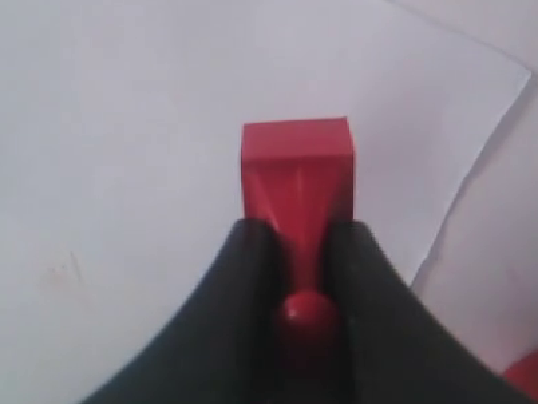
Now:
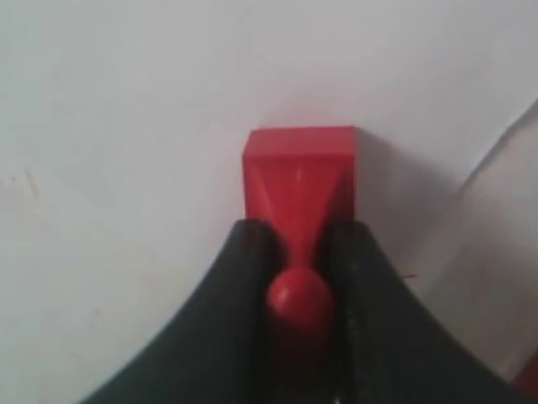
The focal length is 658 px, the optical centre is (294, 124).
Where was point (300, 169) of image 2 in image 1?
moved
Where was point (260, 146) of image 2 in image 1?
moved
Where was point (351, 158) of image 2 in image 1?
moved
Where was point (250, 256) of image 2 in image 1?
on the gripper
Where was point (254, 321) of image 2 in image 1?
on the gripper
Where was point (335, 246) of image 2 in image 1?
on the gripper
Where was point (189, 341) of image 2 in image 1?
on the gripper
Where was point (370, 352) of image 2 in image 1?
on the gripper
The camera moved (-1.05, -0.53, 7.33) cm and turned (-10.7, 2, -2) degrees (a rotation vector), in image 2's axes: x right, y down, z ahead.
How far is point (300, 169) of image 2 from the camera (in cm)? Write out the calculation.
Match in image 1: it moved, so can't triangulate
Depth by eye ~ 10.5 cm
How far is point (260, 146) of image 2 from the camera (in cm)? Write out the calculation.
Match in image 1: it moved, so can't triangulate
Depth by eye ~ 11.3 cm
